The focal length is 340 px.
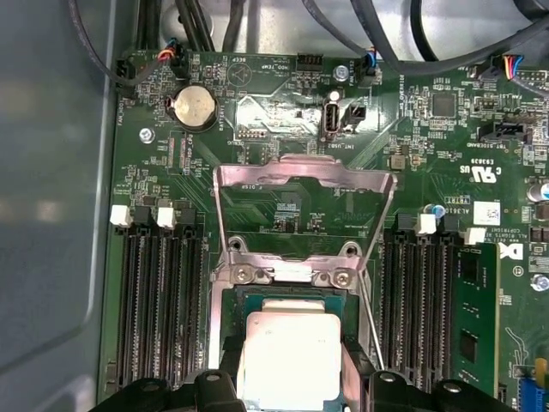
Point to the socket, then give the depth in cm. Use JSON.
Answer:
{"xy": [260, 291], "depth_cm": 15.9}

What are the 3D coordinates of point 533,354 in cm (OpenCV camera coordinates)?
(12.6, 7.0, 16.2)

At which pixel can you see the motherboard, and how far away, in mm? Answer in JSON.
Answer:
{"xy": [429, 129], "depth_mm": 168}

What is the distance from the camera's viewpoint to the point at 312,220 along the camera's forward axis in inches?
6.51

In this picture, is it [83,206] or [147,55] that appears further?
[147,55]

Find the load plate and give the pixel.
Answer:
[304, 166]

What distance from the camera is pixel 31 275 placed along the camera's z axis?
0.385 feet

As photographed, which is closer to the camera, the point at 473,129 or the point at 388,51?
the point at 388,51

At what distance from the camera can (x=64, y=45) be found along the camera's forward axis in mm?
129

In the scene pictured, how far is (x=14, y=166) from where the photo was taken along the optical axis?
10.7cm

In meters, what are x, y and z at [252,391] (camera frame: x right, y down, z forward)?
(-0.009, 0.080, 0.149)

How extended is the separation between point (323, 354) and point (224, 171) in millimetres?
92

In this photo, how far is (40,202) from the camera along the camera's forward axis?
120mm

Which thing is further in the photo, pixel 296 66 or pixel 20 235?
pixel 296 66

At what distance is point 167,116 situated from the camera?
0.551ft

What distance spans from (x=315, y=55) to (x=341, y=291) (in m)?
0.114

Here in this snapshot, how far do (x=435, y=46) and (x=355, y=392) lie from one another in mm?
176

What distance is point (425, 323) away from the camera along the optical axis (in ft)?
0.523

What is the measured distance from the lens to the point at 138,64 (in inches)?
6.62

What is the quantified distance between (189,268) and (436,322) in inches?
4.70
